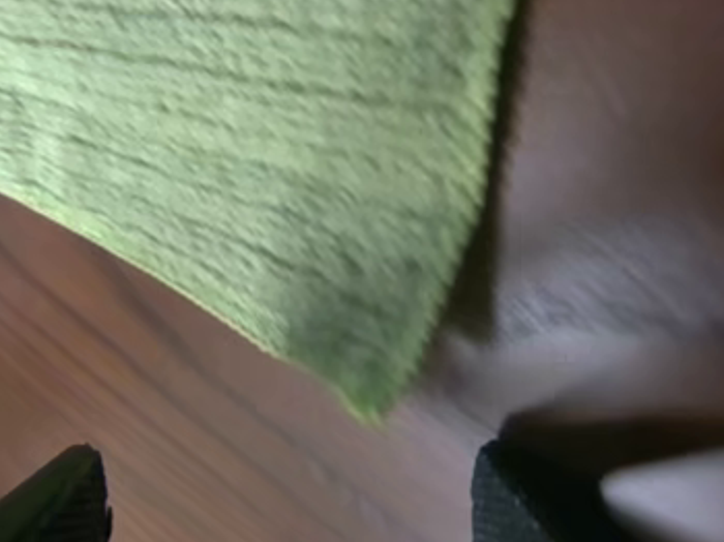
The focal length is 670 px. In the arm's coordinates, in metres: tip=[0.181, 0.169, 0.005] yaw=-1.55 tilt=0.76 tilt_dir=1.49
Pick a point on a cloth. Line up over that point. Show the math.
Cloth: at (191, 56)
Going straight down, the gripper lands at: (377, 429)
Offset right in the picture ≈ -0.041 m
Offset up in the picture ≈ 0.057 m
Picture right, in the arm's axes = (cos(yaw), sin(yaw)) = (cos(-1.55), sin(-1.55)) = (0.021, -1.000)
Picture up, in the arm's axes = (-sin(yaw), cos(yaw)) = (1.000, 0.021)
Move = offset right × picture right + offset up × picture up = -0.041 × (0.021, -1.000) + 0.057 × (1.000, 0.021) = (0.056, 0.042) m
New position = tip + move = (0.181, 0.169) + (0.056, 0.042) = (0.237, 0.211) m
Length of the move = √(0.056² + 0.042²) = 0.070 m
Already lined up (within 0.02 m)? 0.070 ≥ 0.02, so no
